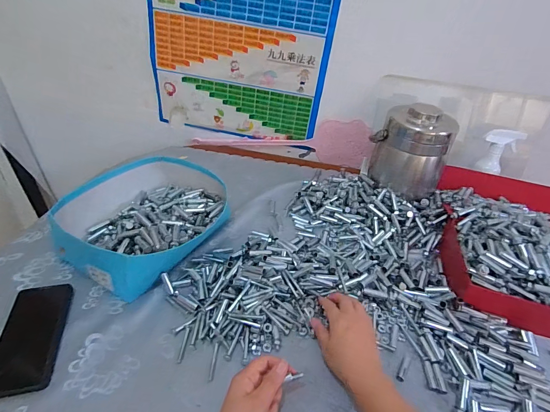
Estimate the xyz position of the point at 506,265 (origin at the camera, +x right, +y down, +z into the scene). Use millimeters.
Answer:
(367, 95, 522)

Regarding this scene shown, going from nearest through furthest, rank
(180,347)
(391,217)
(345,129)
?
(180,347)
(391,217)
(345,129)

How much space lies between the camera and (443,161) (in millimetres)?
722

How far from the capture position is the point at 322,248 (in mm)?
648

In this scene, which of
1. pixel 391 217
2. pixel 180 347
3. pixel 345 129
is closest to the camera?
pixel 180 347

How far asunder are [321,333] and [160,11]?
83.0 cm

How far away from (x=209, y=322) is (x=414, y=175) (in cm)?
53.9

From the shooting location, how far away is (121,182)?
69.7 cm

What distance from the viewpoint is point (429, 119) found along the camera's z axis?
2.221 feet

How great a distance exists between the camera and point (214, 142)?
3.303 ft

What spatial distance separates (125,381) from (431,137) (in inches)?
27.43

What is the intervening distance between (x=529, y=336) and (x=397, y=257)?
23.3cm

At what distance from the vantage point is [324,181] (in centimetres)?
82.2

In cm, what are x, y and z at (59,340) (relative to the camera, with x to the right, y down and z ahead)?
(-31.2, 19.5, 47.7)

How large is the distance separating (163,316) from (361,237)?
0.402 meters

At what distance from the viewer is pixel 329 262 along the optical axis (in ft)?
1.995

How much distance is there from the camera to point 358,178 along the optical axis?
0.816 meters

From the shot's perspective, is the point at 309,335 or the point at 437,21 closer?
the point at 309,335

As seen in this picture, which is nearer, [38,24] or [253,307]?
[253,307]

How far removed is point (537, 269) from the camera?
1.693ft

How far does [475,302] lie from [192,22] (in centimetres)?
87.0

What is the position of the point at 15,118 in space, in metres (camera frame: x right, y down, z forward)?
(-0.863, -0.292, 1.096)

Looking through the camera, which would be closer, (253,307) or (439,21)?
(253,307)
